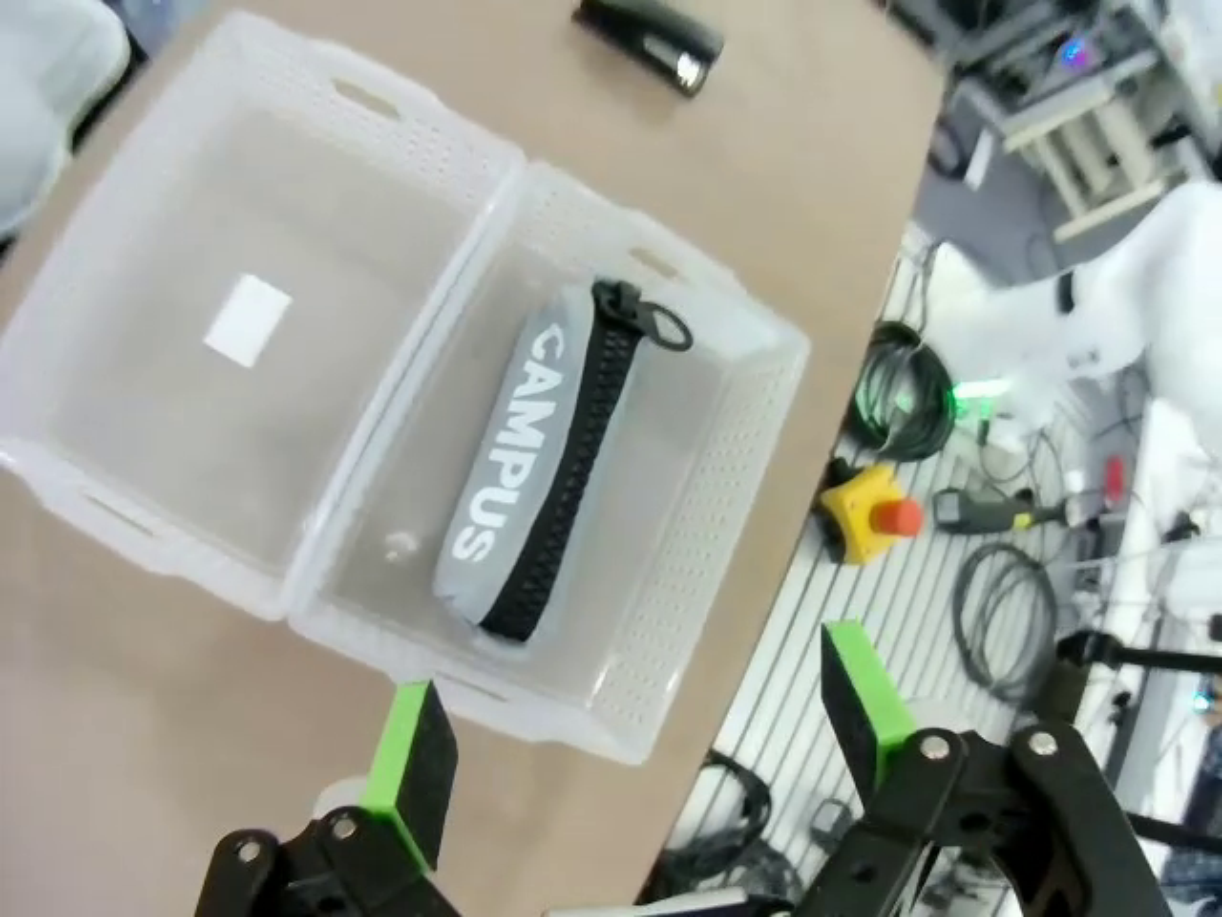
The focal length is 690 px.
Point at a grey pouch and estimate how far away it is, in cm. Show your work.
Location: (510, 526)
Edges: (456, 610), (634, 287)
Size in the image = √((634 - 456)² + (610 - 287)²) = 369 px
True size ≈ 19.7 cm
Distance = focal length × true size / size in the image = 690 × 19.7 / 369 = 36.8 cm
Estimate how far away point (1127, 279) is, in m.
0.520
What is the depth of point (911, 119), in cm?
54.7
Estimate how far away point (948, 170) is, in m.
1.686
